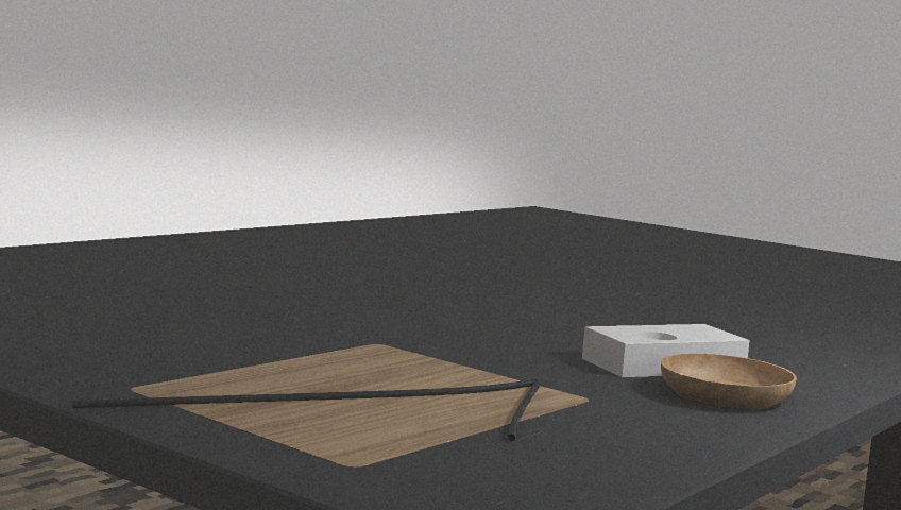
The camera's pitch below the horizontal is 9°.
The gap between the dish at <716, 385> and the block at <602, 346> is 1.4cm.
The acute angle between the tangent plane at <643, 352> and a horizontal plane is 90°.
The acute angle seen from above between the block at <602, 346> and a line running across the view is 25°.
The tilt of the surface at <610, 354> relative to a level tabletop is 90°.
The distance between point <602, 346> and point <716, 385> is 13.4cm.
